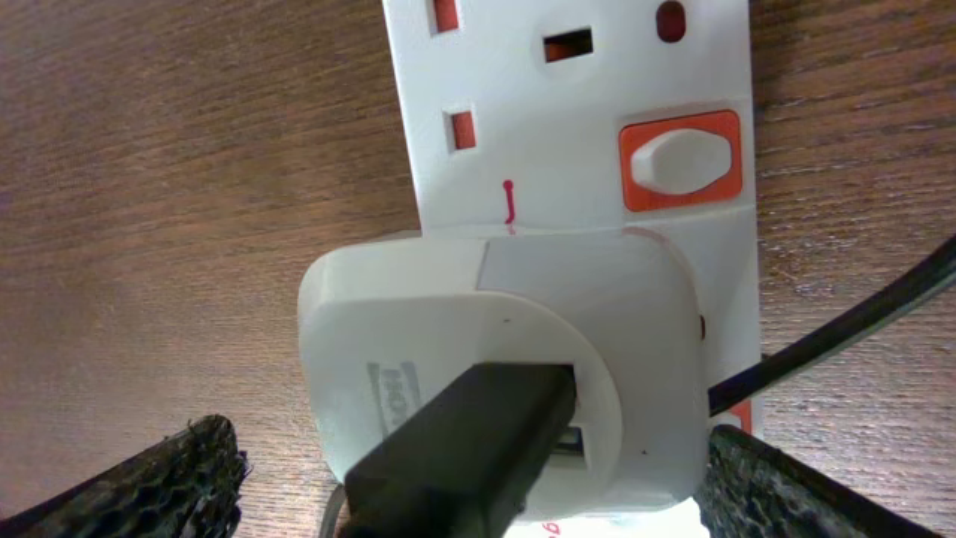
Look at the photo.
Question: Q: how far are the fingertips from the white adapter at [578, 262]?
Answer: 47 millimeters

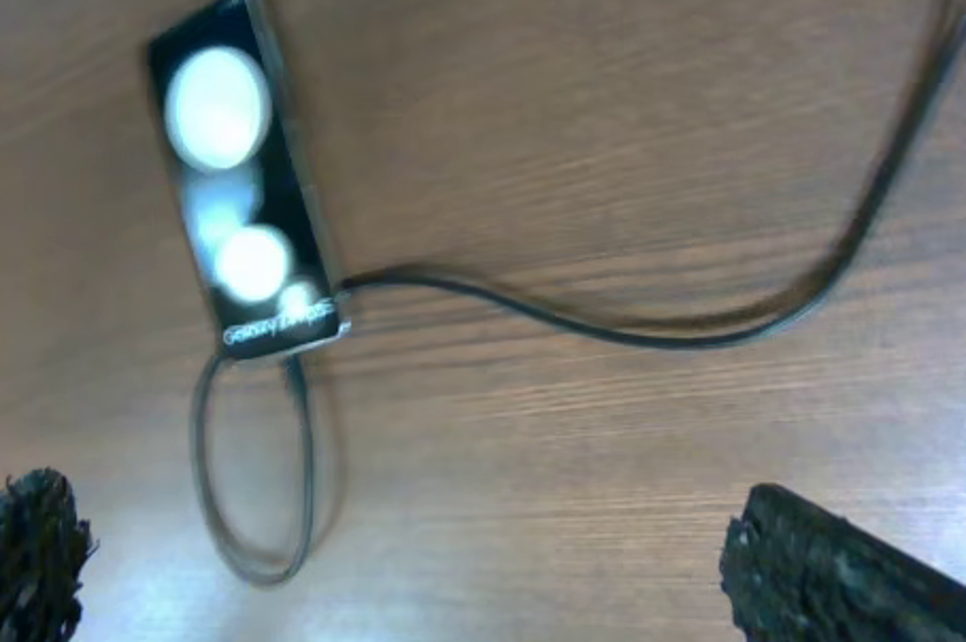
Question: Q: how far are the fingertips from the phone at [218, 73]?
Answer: 272 millimeters

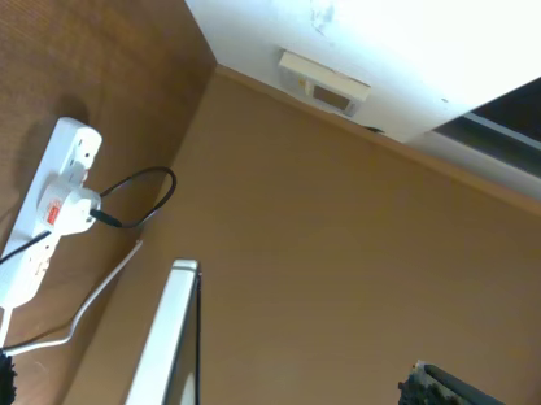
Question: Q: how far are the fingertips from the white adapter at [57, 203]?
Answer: 339 millimeters

